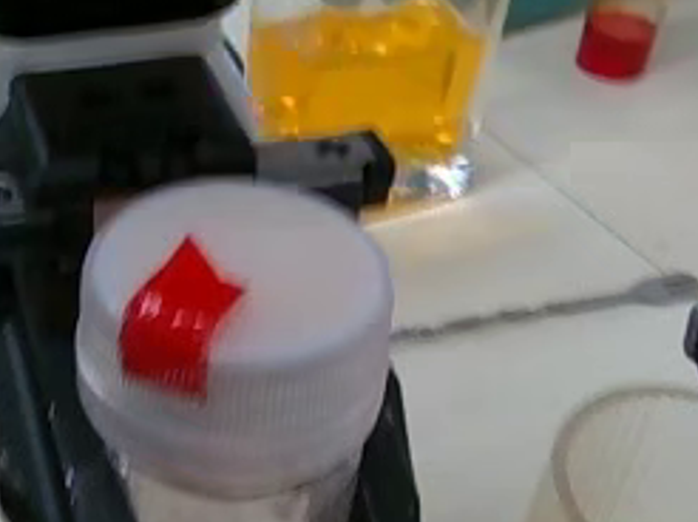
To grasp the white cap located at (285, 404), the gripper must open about 3.4 centimetres.
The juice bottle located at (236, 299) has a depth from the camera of 12.0 centimetres.
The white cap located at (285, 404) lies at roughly 11.8 centimetres from the camera.
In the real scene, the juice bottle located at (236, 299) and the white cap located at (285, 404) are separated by 1.2 centimetres, point to point.
